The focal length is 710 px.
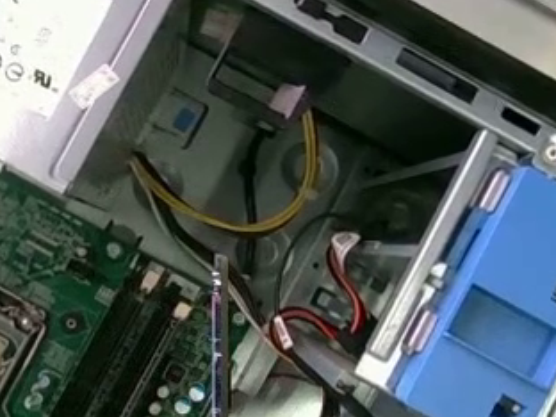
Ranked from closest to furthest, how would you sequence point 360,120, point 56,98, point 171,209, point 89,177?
point 56,98, point 89,177, point 360,120, point 171,209

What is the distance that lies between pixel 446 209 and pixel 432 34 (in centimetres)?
5.3

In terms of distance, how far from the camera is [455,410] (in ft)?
0.712

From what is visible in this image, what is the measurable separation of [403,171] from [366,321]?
6.7cm

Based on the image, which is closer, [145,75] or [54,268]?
[145,75]

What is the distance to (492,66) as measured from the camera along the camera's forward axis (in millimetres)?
224

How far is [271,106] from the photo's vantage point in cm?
23.2

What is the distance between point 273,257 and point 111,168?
0.381 feet

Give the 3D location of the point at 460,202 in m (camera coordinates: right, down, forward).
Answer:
(0.055, -0.002, 0.225)

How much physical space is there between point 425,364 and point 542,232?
0.053m

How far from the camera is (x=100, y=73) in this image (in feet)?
0.712

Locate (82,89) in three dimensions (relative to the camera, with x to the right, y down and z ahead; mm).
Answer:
(-61, -37, 216)

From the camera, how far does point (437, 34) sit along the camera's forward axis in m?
0.221

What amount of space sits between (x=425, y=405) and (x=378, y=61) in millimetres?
104

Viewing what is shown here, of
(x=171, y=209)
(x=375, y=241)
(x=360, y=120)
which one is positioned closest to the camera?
(x=375, y=241)

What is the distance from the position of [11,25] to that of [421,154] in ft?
0.621

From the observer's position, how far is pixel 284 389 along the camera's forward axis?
37.6cm

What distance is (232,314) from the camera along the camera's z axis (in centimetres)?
36.0

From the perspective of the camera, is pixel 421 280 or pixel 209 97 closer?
pixel 421 280

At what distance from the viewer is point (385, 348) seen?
0.219 m

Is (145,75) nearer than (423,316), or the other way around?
(423,316)

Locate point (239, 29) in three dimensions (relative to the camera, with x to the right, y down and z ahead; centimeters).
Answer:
(-1.2, -5.7, 22.5)

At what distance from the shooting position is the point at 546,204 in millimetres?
224
